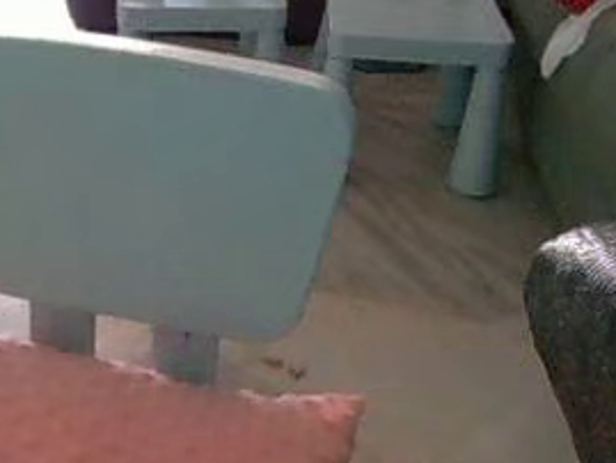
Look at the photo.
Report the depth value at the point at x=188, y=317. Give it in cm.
60.5 cm

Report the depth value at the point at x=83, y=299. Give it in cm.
60.9 cm

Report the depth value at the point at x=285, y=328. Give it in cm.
59.9 cm

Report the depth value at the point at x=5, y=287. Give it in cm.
61.3 cm

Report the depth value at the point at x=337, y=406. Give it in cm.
59.8 cm

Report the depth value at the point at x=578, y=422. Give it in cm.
10.1 cm

